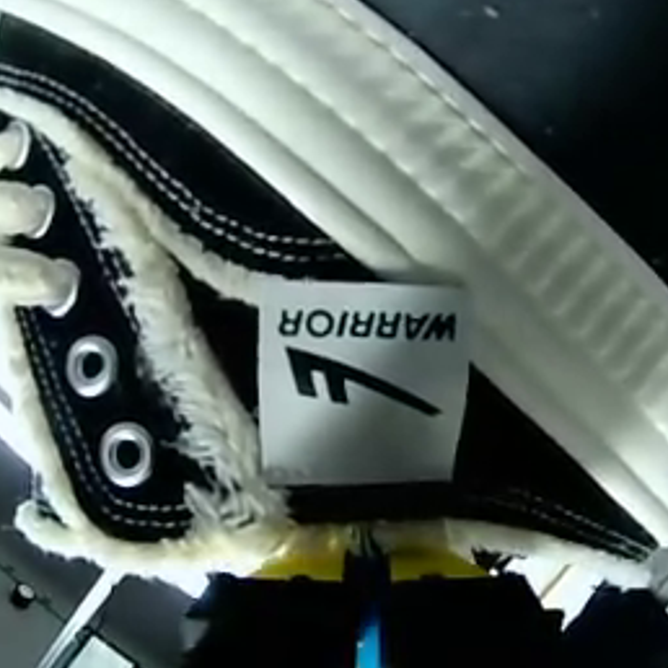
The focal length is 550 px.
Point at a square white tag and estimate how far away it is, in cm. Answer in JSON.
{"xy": [361, 358], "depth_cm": 9.1}
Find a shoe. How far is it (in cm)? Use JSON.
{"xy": [211, 130], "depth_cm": 8.7}
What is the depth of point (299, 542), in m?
0.092
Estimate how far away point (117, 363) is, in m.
0.096
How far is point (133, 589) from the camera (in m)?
2.808
